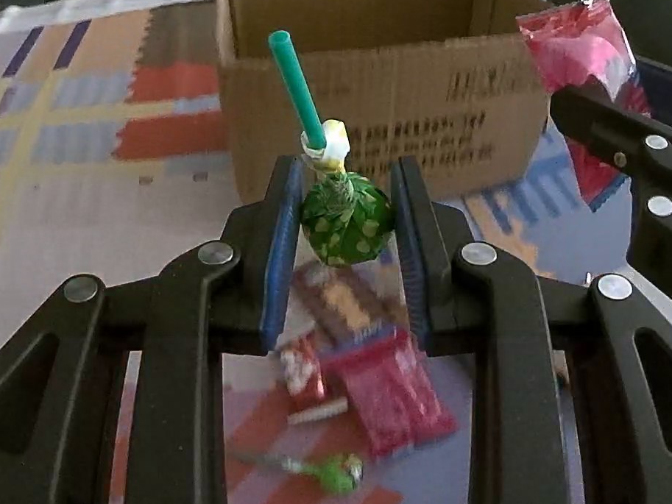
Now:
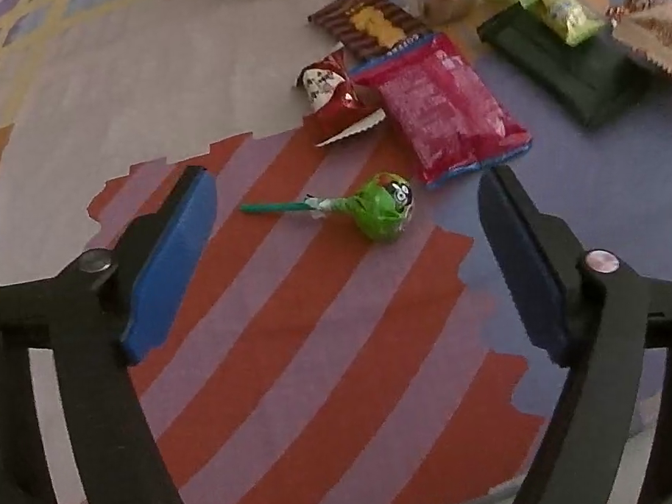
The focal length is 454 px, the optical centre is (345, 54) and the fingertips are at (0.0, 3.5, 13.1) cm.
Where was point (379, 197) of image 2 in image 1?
[341, 475]
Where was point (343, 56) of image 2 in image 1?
[315, 336]
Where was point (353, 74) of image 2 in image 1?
[324, 359]
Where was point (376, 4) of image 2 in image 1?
[348, 282]
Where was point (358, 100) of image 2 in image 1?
[326, 389]
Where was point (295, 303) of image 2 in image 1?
out of view
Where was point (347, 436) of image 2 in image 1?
out of view
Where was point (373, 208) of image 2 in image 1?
[334, 479]
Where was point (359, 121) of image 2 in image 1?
[325, 403]
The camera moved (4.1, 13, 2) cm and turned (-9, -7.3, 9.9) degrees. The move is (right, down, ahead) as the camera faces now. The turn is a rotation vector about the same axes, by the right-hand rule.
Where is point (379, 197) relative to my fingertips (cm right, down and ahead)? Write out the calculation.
Same point in image 1: (341, 475)
Lens distortion: too large to triangulate
Estimated depth ≈ 15.9 cm
Right of the camera ≈ 1.2 cm
Down from the camera ≈ 5.2 cm
From the fingertips = (right, down, depth) - fingertips = (1.2, 5.2, 15.9) - (0.0, 3.5, 13.1) = (1.2, 1.7, 2.8) cm
Between the fingers? no
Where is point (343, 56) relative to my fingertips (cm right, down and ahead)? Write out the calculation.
Same point in image 1: (315, 336)
Lens distortion: too large to triangulate
Estimated depth ≈ 23.9 cm
Right of the camera = (x - centre x) * depth / focal length = (343 - 345) * 23.9 / 454 = -0.1 cm
Down from the camera = (y - centre y) * depth / focal length = (56 - 54) * 23.9 / 454 = 0.1 cm
From the fingertips = (right, down, depth) - fingertips = (-0.1, 0.1, 23.9) - (0.0, 3.5, 13.1) = (-0.1, -3.4, 10.8) cm
Between the fingers? no
